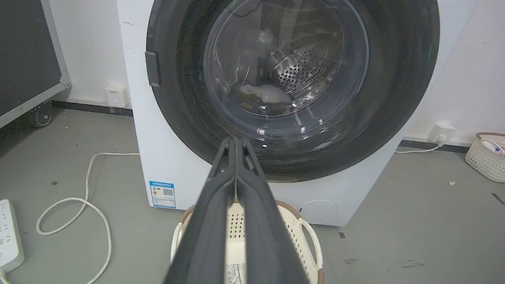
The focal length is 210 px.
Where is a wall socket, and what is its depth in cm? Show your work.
Position in the image: (441, 129)
Endpoints: (436, 142), (447, 123)
Size in pixels = sqrt((447 - 436)**2 + (142 - 123)**2) = 22 px
Physical size ~ 11.1 cm
Depth = focal length * physical size / size in pixels = 210 * 11.1 / 22 = 106.0 cm
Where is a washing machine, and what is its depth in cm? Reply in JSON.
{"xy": [285, 63], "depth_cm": 44.1}
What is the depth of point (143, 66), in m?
0.412
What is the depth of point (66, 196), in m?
0.688
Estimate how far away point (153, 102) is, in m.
0.456
